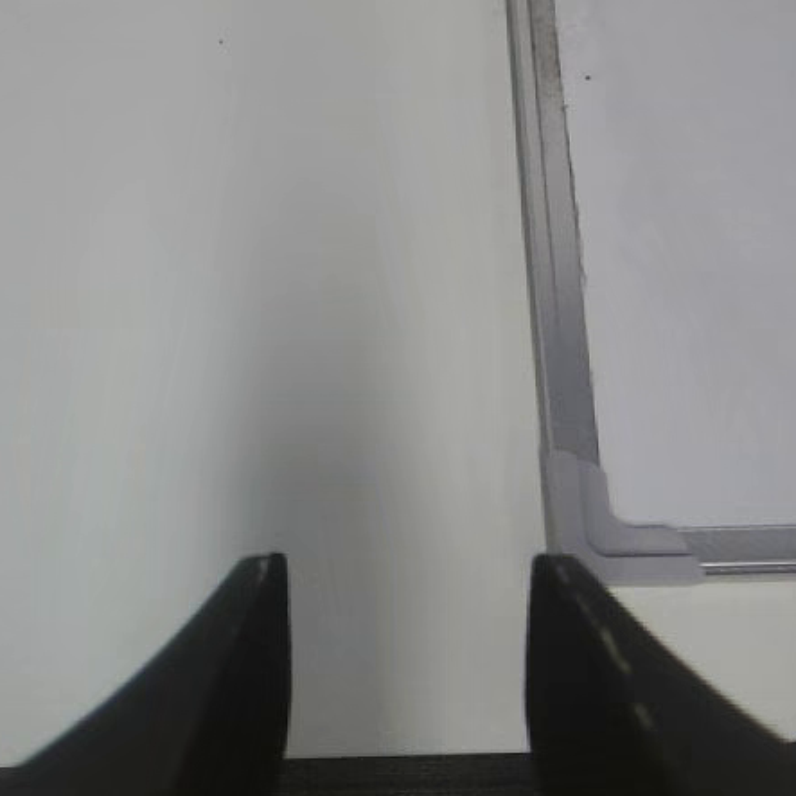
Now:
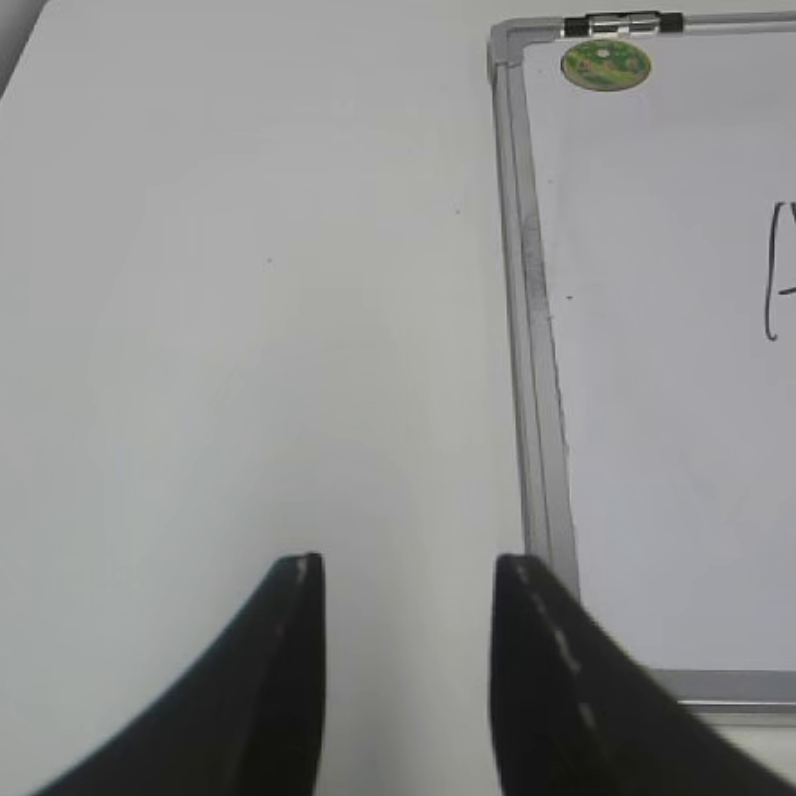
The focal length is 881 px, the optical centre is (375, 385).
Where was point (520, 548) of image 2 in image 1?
[529, 399]
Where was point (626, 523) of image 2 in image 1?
[647, 364]
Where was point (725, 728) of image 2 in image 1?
[744, 584]
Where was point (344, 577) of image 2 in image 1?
[339, 441]
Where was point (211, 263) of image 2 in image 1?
[152, 51]
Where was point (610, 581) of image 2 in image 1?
[627, 431]
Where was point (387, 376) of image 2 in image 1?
[373, 195]
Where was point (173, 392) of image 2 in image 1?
[128, 228]
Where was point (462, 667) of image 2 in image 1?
[469, 533]
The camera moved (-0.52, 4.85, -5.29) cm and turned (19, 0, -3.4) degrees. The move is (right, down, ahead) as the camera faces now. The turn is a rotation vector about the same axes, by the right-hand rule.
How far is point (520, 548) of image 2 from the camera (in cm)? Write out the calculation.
In image 1: (529, 399)
Lens distortion: small
Corrected for the turn = (529, 399) rotated by (-19, 0, 3.4) degrees = (529, 714)
Parallax in y = 714 − 548 = 166 px
Pixels from centre = 714 − 385 = 329 px
Depth = (focal length × move down − pixels from centre × move ahead) / parallax = (881 × 4.85 − 329 × (-5.29)) / 166 = (4272.85 − (-1740.41)) / 166 = 6013.26 / 166 = 36.2 cm
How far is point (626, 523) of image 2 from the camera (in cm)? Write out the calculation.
In image 1: (647, 364)
Lens distortion: small
Corrected for the turn = (647, 364) rotated by (-19, 0, 3.4) degrees = (653, 682)
Parallax in y = 682 − 523 = 159 px
Pixels from centre = 682 − 385 = 297 px
Depth = (focal length × move down − pixels from centre × move ahead) / parallax = (881 × 4.85 − 297 × (-5.29)) / 159 = (4272.85 − (-1571.13)) / 159 = 5843.98 / 159 = 36.8 cm
